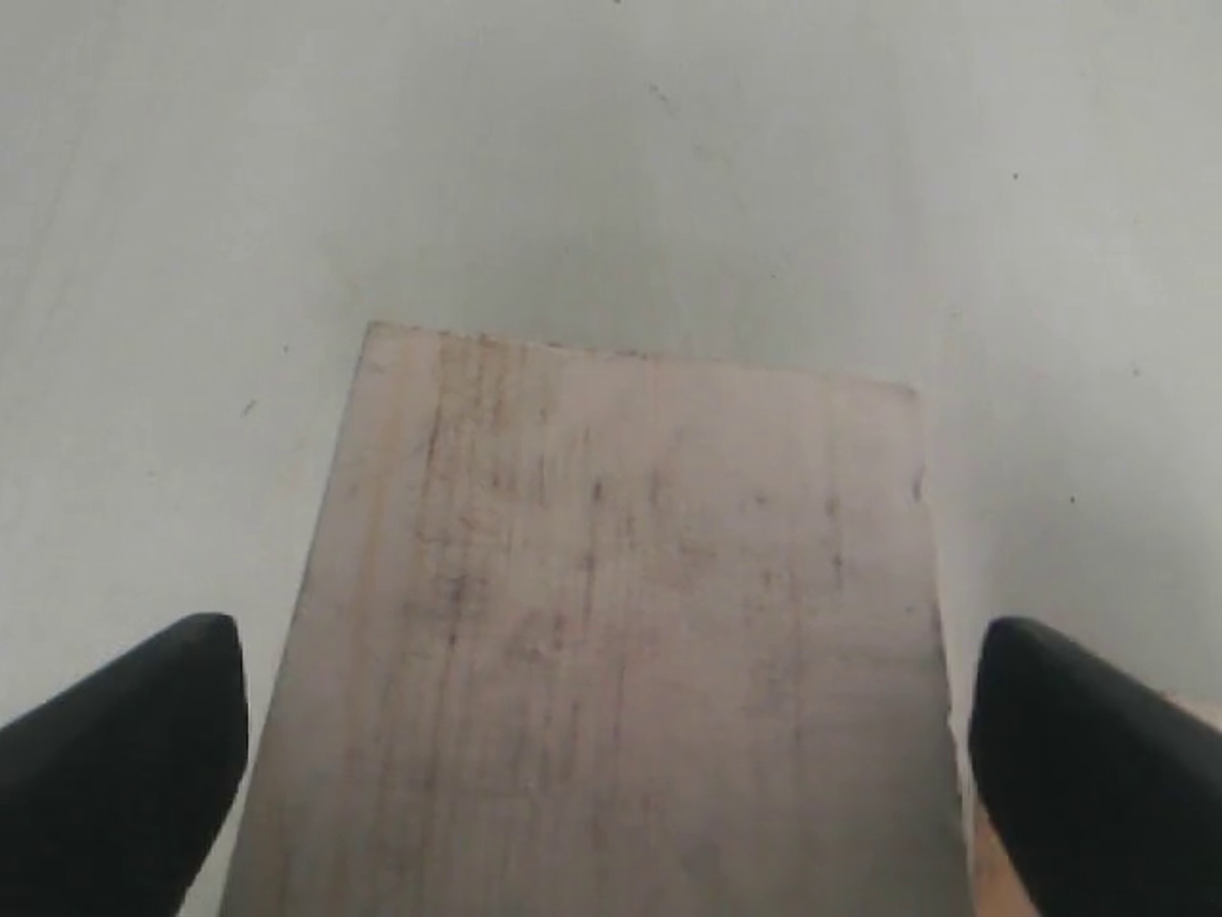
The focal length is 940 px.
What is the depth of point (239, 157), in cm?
25.4
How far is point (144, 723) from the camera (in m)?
0.096
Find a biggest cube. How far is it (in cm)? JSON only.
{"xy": [632, 518], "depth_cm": 12.1}
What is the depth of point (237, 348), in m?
0.223
